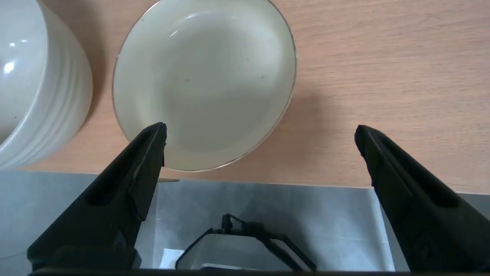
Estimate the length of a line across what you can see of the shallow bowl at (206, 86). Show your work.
True span: about 14.8 cm
Edge pixels: (112, 86), (294, 86)
Apparent span = 294 - 112 = 182 px
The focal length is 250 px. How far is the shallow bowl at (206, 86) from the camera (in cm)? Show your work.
Depth = focal length * true span / apparent span = 250 * 14.8 / 182 = 20.3 cm
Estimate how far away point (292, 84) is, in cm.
19.3
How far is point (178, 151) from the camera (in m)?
0.21
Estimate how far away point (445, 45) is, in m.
0.18
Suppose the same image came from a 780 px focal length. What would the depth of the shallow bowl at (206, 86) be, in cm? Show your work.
Depth = focal length * true span / apparent span = 780 * 14.8 / 182 = 63.4 cm
